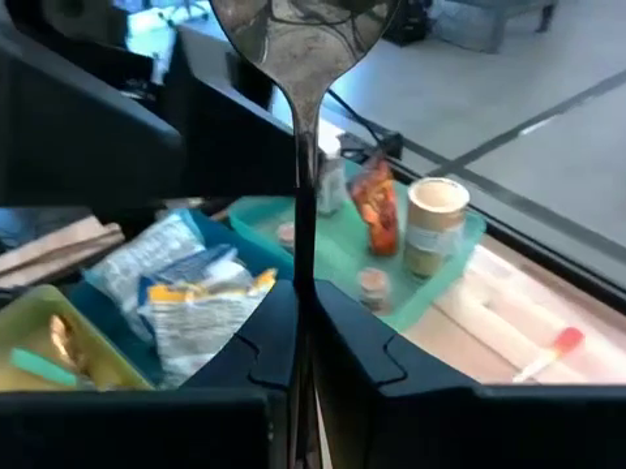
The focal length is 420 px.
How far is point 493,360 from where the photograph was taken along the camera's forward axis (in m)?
0.436

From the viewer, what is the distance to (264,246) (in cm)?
46.7

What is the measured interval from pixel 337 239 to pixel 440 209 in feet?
0.556

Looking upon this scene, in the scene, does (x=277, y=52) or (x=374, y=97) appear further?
(x=374, y=97)

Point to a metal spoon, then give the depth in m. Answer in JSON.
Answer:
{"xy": [304, 26], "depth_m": 0.088}

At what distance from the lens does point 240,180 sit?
11.6 cm

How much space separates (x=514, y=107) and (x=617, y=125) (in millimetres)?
482

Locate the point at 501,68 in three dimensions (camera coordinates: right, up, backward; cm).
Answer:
(121.6, 108.4, -287.3)

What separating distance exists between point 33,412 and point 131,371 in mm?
385

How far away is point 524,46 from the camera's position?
10.167 ft

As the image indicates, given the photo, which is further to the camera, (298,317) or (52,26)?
(52,26)

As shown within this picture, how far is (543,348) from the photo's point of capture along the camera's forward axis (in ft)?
1.456

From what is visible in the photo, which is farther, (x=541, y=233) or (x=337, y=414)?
(x=541, y=233)

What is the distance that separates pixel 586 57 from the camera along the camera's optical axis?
286.5 centimetres

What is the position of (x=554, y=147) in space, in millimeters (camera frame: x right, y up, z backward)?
(1164, 422, -2169)

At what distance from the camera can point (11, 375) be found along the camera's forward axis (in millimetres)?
437

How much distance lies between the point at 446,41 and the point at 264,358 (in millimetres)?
3676

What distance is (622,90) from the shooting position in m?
2.532
